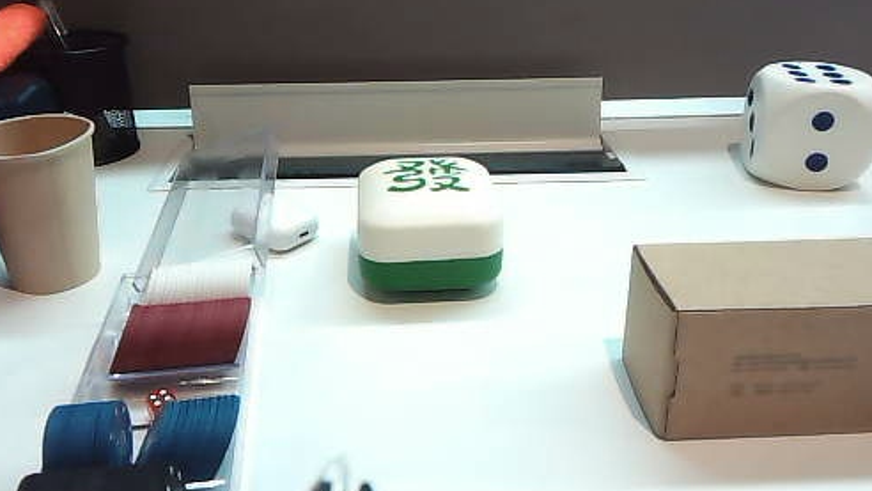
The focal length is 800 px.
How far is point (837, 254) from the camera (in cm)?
37.9
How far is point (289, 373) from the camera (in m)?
0.410
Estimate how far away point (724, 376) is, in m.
0.348
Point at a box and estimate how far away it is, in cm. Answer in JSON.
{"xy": [823, 334], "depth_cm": 34.2}
